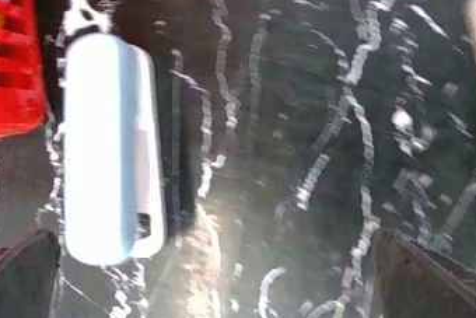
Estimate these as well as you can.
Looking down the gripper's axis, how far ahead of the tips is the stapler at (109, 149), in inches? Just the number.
3.2
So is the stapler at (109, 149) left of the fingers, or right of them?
left
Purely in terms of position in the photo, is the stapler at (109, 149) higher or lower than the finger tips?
higher
